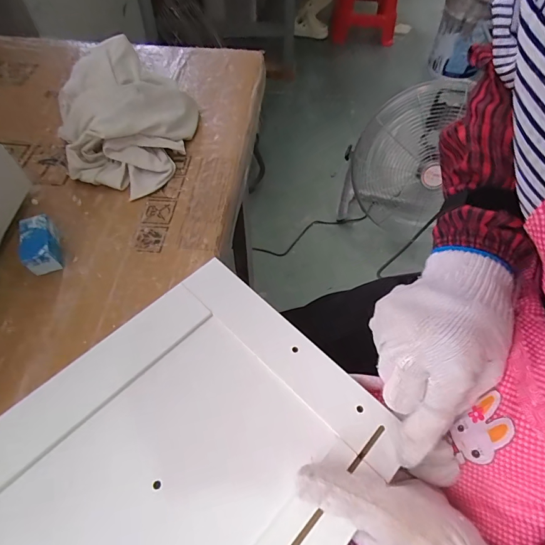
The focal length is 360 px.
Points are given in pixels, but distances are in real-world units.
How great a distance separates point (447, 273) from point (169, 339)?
21.7 cm

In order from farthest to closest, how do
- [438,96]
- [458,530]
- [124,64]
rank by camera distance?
[438,96], [124,64], [458,530]

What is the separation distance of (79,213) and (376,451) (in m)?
0.350

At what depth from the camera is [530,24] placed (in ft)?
0.559

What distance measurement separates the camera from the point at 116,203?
0.387 metres

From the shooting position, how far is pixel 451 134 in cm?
29.8

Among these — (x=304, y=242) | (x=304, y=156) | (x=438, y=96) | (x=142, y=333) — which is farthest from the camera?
(x=304, y=156)

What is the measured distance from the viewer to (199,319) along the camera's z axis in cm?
29.8

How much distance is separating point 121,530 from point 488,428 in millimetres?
242

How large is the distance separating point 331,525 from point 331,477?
3.1 centimetres

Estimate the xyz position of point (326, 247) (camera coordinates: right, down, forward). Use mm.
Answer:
(201, -92, 1353)

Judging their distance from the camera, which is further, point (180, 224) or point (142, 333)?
point (180, 224)

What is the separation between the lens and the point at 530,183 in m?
0.180

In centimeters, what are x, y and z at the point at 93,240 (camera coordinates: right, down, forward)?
(-17.6, -3.1, 35.6)

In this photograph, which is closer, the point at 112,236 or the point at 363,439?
the point at 363,439

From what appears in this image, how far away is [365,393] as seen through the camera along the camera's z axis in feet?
0.893

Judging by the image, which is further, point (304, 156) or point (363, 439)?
point (304, 156)

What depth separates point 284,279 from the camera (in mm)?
1279

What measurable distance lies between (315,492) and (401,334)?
0.112 meters

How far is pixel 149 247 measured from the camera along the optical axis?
0.352m

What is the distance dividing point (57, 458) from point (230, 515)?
117 millimetres

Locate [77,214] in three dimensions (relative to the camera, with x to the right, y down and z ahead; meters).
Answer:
(-0.201, -0.060, 0.376)

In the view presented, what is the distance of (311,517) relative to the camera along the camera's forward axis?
0.226 m
